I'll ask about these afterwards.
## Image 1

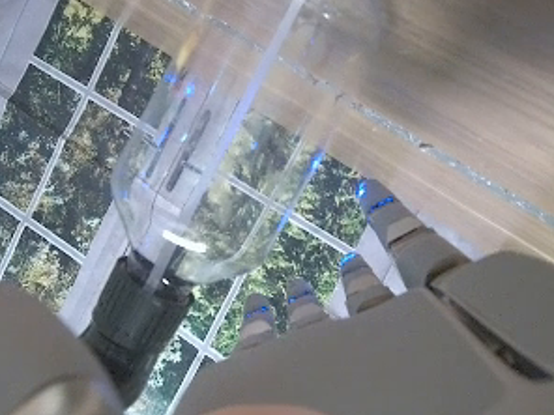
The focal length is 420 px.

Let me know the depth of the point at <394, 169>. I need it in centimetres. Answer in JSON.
{"estimate_cm": 39.9}
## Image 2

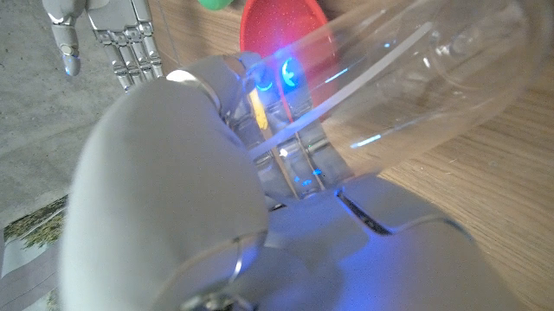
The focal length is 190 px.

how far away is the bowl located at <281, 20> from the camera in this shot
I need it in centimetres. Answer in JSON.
{"estimate_cm": 26.9}
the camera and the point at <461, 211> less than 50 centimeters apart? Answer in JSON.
{"estimate": true}
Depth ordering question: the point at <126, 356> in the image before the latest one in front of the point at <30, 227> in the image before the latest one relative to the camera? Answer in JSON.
{"estimate": true}
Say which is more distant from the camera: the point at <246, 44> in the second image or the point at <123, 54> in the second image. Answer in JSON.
{"estimate": "point at <123, 54> in the second image"}
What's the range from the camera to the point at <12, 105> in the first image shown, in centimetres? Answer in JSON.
{"estimate_cm": 67.9}
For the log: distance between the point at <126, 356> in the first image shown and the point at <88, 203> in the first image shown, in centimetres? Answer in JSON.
{"estimate_cm": 51.8}
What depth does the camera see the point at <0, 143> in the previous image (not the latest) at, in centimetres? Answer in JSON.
{"estimate_cm": 67.6}
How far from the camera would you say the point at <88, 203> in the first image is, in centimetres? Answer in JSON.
{"estimate_cm": 62.6}
